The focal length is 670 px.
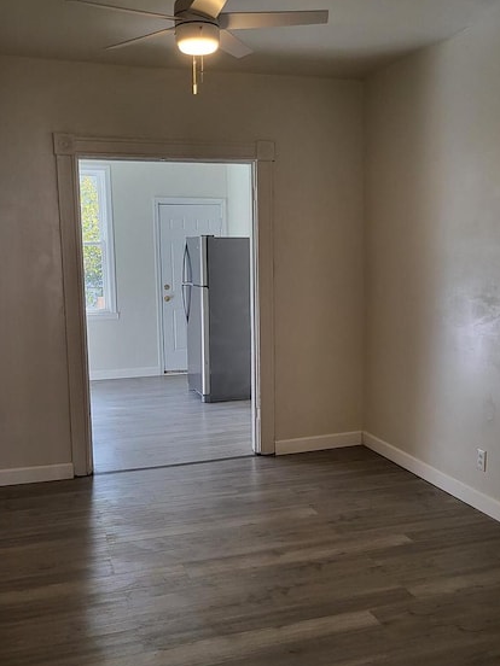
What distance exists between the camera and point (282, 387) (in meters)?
4.76

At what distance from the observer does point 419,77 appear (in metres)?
4.05

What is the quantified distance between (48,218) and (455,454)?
2855 millimetres

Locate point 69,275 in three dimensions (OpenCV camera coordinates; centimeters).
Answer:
(-114, -36, 427)

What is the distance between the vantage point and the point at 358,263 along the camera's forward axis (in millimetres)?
4833

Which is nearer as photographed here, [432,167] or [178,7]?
[178,7]

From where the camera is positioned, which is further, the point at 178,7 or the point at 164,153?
the point at 164,153

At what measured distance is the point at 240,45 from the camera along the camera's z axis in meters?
3.12

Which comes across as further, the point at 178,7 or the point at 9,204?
the point at 9,204

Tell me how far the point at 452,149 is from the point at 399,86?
744 mm

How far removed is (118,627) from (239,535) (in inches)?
37.4

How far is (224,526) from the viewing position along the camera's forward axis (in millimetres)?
3537

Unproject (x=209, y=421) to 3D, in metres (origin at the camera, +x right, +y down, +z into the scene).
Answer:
(-0.35, 0.76, 5.73)

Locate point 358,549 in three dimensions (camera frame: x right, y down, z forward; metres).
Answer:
(0.53, 1.05, 3.23)

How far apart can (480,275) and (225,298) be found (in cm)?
323

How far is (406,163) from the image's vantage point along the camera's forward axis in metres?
4.26

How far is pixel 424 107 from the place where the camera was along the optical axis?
4031mm

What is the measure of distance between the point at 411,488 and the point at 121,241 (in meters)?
4.68

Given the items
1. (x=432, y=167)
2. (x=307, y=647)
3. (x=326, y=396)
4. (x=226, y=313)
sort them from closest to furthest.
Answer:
(x=307, y=647)
(x=432, y=167)
(x=326, y=396)
(x=226, y=313)

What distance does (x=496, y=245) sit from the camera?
346 cm

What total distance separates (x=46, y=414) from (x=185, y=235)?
391 centimetres

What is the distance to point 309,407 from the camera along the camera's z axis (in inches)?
191

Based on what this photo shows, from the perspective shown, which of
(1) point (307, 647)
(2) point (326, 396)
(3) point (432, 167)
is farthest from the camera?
(2) point (326, 396)
